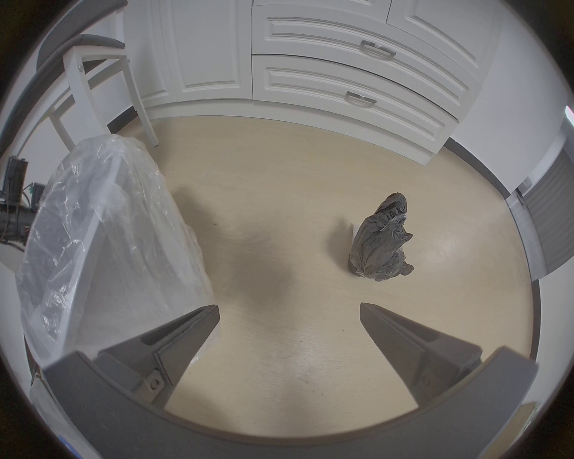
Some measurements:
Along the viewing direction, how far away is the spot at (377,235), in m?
0.179 m.
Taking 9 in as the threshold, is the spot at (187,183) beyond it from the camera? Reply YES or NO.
YES.
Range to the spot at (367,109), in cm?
43.3 cm.
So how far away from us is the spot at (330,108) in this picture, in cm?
47.3 cm.
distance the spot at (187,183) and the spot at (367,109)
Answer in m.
0.643 m.
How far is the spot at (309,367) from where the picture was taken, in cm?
20.7 cm.
